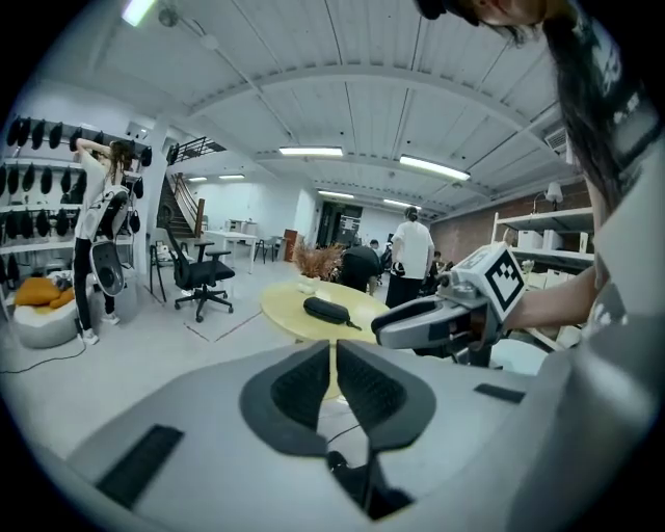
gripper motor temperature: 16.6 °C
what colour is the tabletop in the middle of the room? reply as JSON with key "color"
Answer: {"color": "yellow"}
Tell me if the point at (x=386, y=329) is nearer to the camera than 0.1 m. (Y/N)
Answer: N.
Let me know the depth of the office chair near (x=203, y=275). Answer in a sentence.
Answer: In this image, the depth of the office chair near (x=203, y=275) is roughly 1.22 m.
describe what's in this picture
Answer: A gripper's fisheye view of a bright workshop-like room with a table, an office chair, shelves along the walls, several people and another hand-held gripper on the right.
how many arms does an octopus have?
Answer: Eight arms
What's the depth of the point at (x=324, y=309) in this frame? Tell me briefly.
Answer: The depth of the point at (x=324, y=309) is 0.50 m.
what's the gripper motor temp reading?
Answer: The gripper motor temperature is 16.6 °C.
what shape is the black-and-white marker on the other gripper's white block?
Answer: Square
